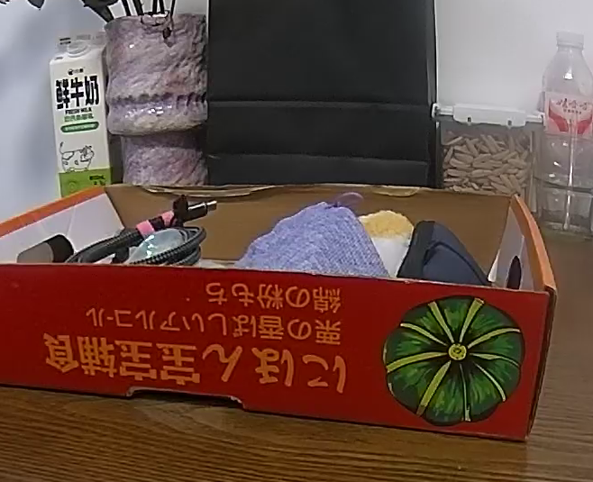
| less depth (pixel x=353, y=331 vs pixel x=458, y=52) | Pixel x=353, y=331 |
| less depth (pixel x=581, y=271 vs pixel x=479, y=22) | Pixel x=581, y=271 |
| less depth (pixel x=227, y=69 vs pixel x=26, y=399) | Pixel x=26, y=399 |
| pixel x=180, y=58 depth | 784 millimetres |
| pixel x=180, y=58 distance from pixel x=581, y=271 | 509 millimetres |
